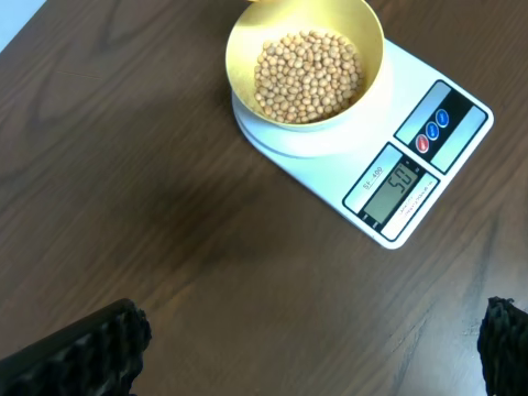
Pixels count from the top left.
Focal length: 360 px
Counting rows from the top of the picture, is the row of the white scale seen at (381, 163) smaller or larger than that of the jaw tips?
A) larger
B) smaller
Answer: B
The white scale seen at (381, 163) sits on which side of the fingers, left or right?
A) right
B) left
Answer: A
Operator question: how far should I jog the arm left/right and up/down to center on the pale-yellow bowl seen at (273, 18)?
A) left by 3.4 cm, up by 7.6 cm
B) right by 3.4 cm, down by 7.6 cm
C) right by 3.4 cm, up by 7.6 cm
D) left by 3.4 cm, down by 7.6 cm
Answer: A
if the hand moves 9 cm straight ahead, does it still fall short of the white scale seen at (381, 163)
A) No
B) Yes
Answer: B
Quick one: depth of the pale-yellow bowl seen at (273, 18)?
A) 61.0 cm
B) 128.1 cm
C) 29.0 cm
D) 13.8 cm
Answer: C
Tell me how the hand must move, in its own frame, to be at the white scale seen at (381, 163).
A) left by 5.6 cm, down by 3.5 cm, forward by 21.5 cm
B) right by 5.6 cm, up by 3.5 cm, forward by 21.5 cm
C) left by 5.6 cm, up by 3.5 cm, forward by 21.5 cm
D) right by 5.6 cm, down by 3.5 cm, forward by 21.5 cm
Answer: D
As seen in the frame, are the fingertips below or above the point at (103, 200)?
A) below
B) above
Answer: A
